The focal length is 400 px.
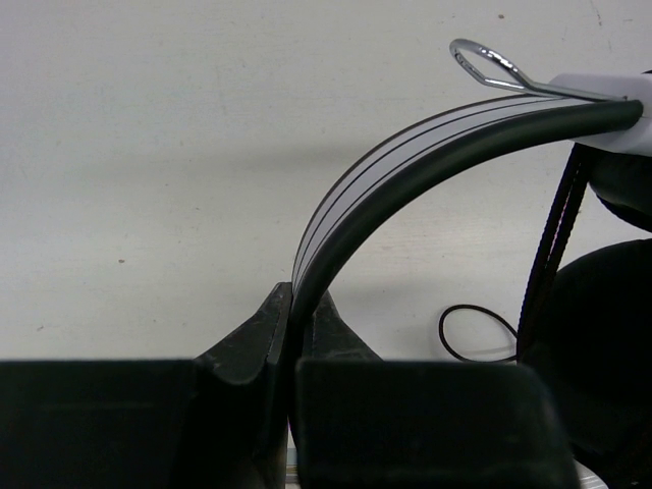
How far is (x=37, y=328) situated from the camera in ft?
1.493

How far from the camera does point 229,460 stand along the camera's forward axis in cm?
5.7

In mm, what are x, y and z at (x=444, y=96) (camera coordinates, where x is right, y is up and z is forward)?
(147, 177, 463)

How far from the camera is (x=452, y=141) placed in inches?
3.68

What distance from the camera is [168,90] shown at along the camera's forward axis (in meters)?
0.483

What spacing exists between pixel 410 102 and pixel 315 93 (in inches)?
4.39

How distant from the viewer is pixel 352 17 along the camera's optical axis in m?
0.482

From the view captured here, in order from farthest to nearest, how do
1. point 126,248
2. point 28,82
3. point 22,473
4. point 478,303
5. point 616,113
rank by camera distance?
point 28,82, point 126,248, point 478,303, point 616,113, point 22,473

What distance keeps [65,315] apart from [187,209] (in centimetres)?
18.5

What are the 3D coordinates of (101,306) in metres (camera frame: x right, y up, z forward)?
(-0.248, -0.066, 0.454)

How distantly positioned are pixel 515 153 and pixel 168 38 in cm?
43.9

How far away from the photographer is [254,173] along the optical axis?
1.523ft

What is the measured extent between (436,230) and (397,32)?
0.245 meters

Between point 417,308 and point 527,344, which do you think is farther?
point 417,308

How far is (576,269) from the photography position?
0.172 m

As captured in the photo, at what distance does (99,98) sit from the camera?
48.6 cm

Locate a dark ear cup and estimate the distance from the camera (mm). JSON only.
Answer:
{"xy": [601, 337], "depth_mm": 157}

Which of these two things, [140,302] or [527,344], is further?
[140,302]
